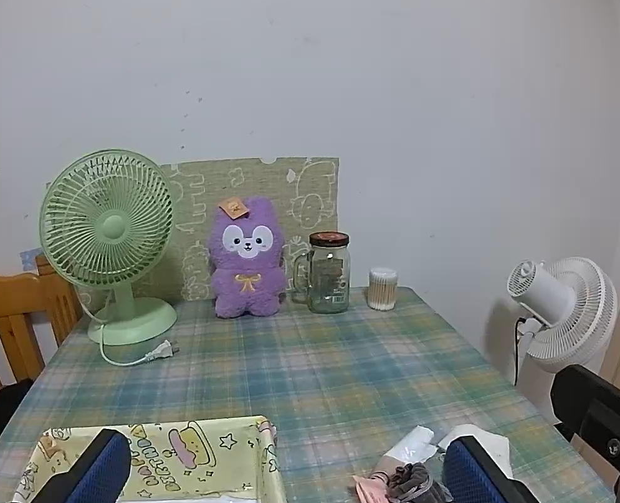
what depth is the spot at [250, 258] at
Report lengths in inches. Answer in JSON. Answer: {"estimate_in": 26.6}
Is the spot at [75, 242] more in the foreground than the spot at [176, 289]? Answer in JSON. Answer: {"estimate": true}
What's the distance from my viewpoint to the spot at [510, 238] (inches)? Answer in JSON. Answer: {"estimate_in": 35.2}
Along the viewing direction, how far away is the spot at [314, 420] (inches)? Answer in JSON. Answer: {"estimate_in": 16.3}
